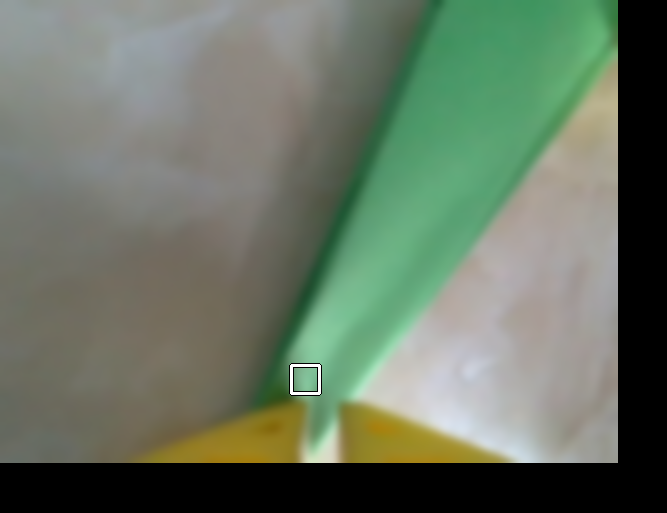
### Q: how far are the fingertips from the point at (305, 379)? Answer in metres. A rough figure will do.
approximately 0.01 metres

